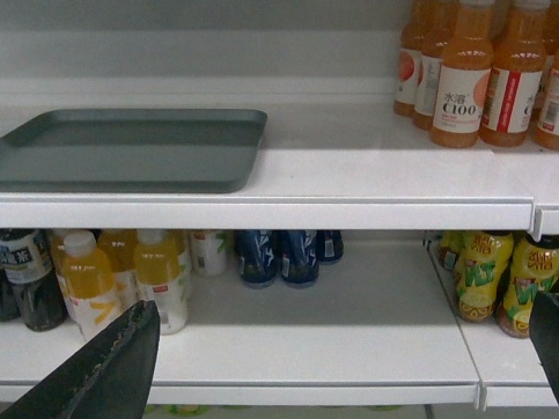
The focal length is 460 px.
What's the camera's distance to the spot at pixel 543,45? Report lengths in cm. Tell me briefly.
The depth of the spot at pixel 543,45 is 58.2 centimetres.

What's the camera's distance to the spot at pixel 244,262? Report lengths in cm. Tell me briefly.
The depth of the spot at pixel 244,262 is 83.1 centimetres.

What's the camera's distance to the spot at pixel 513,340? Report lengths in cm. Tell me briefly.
The depth of the spot at pixel 513,340 is 71.7 centimetres.

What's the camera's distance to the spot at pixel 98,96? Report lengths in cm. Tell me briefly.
The depth of the spot at pixel 98,96 is 82.7 centimetres.

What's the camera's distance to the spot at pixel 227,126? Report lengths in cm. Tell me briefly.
The depth of the spot at pixel 227,126 is 70.2 centimetres.

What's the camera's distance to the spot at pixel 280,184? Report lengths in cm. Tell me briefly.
The depth of the spot at pixel 280,184 is 53.8 centimetres.

